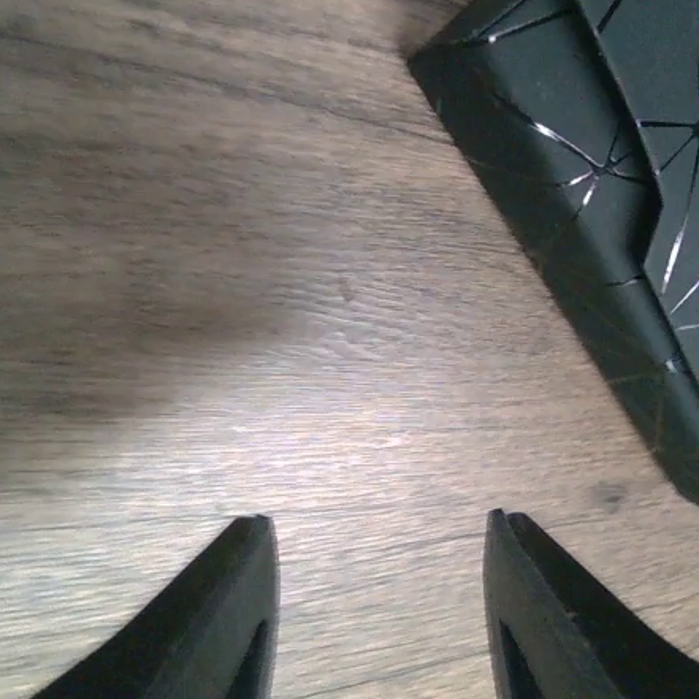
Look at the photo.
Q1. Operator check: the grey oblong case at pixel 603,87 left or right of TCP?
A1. From what I can see, right.

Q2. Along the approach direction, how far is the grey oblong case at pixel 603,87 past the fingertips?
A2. The grey oblong case at pixel 603,87: 4.2 cm.

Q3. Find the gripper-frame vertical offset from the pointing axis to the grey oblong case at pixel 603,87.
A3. The gripper should go 6.4 cm up.

